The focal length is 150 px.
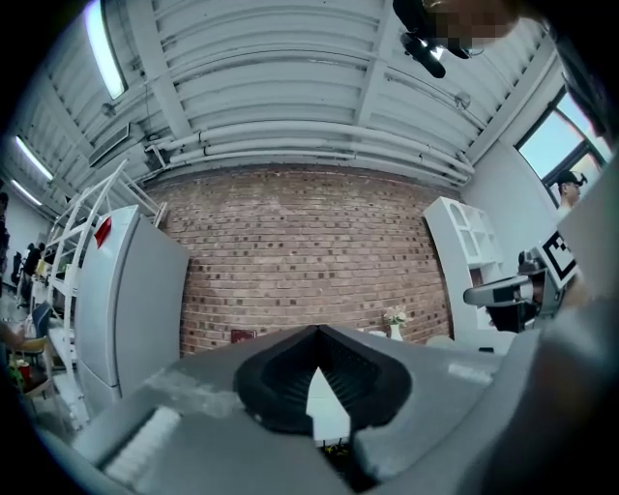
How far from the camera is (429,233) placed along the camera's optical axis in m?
1.23

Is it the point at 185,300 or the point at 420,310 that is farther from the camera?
the point at 420,310

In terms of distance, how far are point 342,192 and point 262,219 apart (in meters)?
0.76

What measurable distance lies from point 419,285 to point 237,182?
1.88m

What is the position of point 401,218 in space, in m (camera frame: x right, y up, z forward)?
(0.836, 0.308, 1.249)

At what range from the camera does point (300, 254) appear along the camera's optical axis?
1040 millimetres

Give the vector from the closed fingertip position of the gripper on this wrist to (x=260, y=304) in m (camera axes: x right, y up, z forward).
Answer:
(-0.353, -0.292, 0.784)

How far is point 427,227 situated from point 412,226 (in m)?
0.20

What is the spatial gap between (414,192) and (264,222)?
64.60 inches

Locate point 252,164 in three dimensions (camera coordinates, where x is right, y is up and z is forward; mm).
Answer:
(-649, 928, 1366)

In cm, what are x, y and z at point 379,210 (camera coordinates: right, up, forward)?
(60.9, 38.0, 125.7)

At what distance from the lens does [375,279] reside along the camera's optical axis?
1016mm

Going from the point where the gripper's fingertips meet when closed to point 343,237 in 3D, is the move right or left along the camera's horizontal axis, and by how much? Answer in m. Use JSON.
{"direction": "right", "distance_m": 0.227}

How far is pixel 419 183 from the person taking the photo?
1.51 m

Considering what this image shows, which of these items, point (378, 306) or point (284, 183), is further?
point (284, 183)

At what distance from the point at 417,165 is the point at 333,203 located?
1.24 meters

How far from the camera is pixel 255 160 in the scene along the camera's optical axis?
135.4 centimetres

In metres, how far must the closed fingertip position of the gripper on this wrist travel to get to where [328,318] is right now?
0.88

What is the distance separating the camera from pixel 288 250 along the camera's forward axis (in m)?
1.04

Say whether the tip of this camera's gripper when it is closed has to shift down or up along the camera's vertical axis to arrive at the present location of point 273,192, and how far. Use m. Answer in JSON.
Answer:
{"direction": "up", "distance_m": 0.576}

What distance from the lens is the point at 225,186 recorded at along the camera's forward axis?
123.1 cm

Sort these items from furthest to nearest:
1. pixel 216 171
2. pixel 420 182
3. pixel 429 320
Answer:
pixel 420 182 → pixel 216 171 → pixel 429 320

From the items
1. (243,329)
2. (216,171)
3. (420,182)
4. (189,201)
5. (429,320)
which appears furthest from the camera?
(420,182)

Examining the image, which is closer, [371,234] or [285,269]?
[285,269]

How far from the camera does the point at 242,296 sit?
899 millimetres

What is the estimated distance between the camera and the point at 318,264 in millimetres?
1025

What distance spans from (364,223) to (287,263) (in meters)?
0.71
